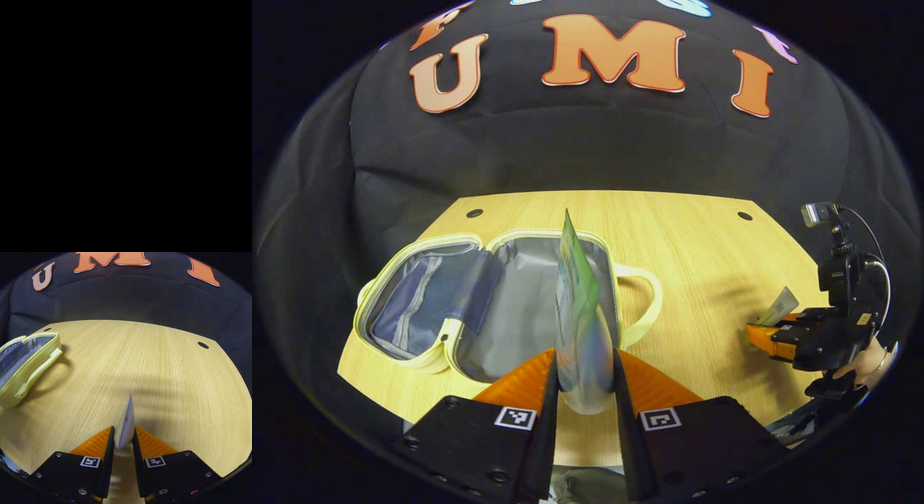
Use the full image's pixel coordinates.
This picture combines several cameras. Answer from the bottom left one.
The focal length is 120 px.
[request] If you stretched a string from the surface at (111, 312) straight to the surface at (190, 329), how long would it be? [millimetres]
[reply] Looks like 416 millimetres.
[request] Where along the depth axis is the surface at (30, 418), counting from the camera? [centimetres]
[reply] It's 15.0 centimetres away.
